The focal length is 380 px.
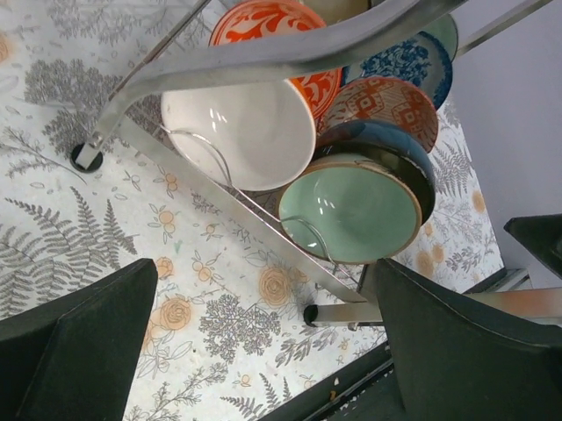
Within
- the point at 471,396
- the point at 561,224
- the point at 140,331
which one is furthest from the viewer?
the point at 561,224

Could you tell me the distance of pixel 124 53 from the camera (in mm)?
337

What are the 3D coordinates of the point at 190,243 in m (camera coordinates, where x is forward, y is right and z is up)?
(0.335, -0.081, -0.029)

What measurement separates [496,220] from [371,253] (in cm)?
48.0

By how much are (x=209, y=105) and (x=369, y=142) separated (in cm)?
13.0

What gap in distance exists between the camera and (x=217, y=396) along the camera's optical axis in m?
0.319

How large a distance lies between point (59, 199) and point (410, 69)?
0.391 metres

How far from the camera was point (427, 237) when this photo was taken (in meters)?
0.554

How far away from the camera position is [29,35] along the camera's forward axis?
0.293m

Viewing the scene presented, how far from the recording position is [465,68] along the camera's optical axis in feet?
2.406

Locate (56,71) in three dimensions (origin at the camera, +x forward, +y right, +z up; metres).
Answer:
(0.299, -0.181, 0.112)

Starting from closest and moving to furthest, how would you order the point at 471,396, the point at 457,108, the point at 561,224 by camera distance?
the point at 471,396
the point at 561,224
the point at 457,108

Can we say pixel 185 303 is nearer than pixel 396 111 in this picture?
Yes

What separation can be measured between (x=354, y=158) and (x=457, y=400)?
221mm

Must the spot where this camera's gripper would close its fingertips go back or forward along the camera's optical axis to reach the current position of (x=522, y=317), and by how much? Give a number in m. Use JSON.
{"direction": "forward", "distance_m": 0.079}

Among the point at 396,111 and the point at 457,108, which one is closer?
the point at 396,111

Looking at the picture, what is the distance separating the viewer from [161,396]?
0.293 m

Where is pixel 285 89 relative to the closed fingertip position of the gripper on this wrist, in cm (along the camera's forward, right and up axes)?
(10.0, 0.9, 10.0)

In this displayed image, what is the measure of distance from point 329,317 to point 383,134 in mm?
182

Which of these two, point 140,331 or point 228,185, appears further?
point 228,185

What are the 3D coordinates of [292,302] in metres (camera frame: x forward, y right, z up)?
(0.388, 0.012, -0.094)

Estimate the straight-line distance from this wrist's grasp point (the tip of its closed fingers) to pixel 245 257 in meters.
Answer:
0.221

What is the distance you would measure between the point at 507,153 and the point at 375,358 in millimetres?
494

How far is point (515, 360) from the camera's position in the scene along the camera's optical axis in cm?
6.6

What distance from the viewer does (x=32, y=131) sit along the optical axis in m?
0.279

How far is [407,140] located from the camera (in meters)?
0.299

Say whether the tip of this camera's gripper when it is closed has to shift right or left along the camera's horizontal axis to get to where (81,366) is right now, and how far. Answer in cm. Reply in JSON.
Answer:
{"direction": "left", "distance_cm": 4.2}
